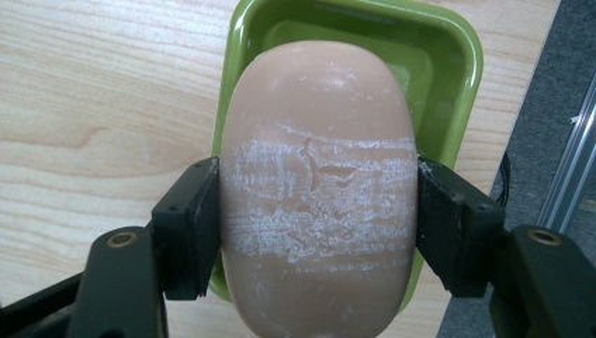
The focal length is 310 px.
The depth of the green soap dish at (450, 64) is 12 cm.
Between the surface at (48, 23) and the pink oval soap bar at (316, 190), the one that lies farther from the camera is the surface at (48, 23).
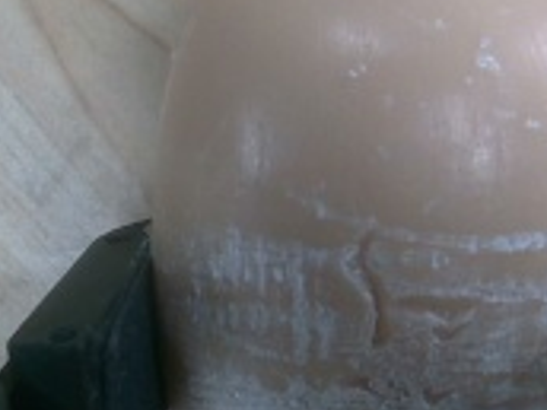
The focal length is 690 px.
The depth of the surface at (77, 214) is 10 cm.
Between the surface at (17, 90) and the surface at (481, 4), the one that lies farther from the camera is the surface at (17, 90).
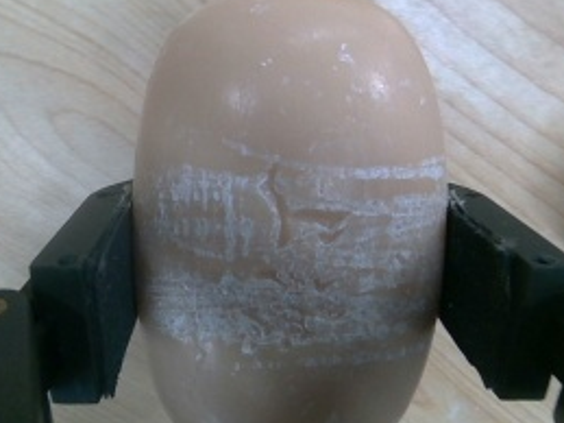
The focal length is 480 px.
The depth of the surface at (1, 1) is 11 cm.
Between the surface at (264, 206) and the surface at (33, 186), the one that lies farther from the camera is the surface at (33, 186).
